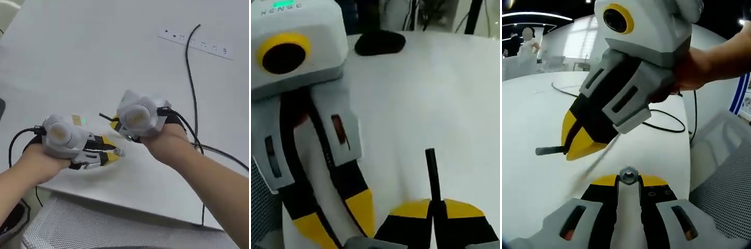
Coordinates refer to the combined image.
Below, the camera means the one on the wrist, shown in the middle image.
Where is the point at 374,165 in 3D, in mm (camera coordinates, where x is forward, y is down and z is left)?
(184, 45, 3)

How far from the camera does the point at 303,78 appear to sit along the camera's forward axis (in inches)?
3.59

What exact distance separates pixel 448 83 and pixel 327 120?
0.668ft

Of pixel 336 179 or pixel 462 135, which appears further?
pixel 462 135

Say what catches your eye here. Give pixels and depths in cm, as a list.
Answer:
- black mouse [379, 43]: 29.7 cm

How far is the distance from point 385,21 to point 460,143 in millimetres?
1606

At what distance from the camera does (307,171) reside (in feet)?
0.627

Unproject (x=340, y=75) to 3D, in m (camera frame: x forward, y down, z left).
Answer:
(0.112, -0.033, 0.026)

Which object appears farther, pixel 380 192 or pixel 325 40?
pixel 380 192

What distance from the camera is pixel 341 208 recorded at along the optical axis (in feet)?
0.531

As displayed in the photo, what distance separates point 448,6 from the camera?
145.4 centimetres

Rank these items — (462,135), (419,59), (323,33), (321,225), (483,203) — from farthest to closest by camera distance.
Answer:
(419,59) > (462,135) > (483,203) > (321,225) > (323,33)

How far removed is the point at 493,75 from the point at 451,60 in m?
0.086

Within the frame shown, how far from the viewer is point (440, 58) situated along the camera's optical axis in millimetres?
280

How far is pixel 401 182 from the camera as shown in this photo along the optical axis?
6.64 inches

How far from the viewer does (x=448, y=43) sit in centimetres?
31.3

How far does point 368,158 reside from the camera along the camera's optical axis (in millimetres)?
190

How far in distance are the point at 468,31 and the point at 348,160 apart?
56.0 cm
